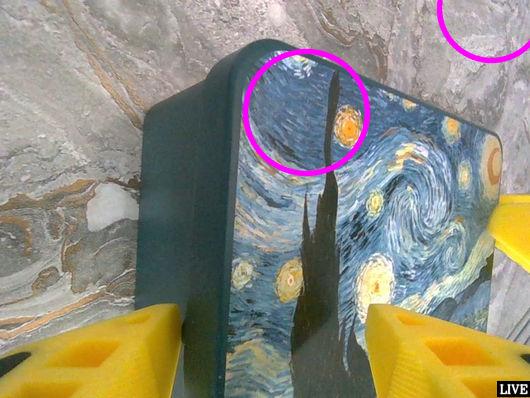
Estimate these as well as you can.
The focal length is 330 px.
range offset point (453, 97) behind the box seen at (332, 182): 20.7 centimetres
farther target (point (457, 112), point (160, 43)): point (457, 112)
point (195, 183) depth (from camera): 8.6 centimetres
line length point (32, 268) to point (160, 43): 9.9 centimetres
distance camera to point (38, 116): 11.1 centimetres
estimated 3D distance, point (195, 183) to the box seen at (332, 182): 3.8 centimetres
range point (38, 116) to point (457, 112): 32.9 centimetres
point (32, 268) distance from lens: 11.2 centimetres
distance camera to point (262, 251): 8.0 centimetres
